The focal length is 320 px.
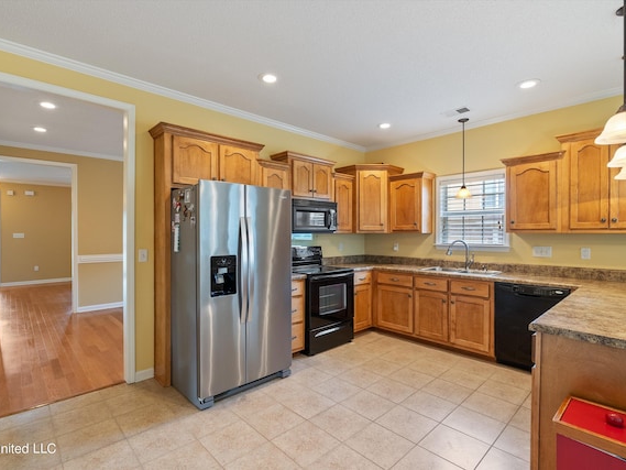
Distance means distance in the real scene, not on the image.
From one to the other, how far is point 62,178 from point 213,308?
7.58m

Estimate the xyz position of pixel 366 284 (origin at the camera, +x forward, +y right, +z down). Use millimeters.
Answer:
(4348, 721, 663)

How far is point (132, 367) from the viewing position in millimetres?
2933

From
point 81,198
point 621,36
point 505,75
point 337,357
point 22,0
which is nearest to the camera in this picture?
point 22,0

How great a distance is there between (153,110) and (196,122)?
1.39 feet

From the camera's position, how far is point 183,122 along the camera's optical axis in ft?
10.8

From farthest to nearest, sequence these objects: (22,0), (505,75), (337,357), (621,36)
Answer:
(337,357) → (505,75) → (621,36) → (22,0)

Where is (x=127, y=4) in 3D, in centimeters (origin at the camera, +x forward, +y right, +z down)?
(196, -113, -139)

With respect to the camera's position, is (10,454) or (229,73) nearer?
(10,454)

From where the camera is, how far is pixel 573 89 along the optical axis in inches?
122

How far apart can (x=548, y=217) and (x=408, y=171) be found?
6.37ft

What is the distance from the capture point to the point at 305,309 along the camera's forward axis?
3.57 meters

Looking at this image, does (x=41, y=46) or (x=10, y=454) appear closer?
(x=10, y=454)

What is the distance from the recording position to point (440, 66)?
8.82 feet

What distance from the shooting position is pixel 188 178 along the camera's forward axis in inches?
117

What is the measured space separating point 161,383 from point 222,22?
2956 mm

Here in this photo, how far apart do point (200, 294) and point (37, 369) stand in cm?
213

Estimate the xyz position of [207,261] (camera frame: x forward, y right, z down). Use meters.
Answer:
(2.54, -0.83, 0.21)

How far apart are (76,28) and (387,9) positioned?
6.79ft

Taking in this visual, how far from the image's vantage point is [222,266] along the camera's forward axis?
2648mm

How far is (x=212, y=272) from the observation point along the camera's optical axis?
259 centimetres

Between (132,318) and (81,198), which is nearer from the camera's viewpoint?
(132,318)

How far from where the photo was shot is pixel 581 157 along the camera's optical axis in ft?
10.0
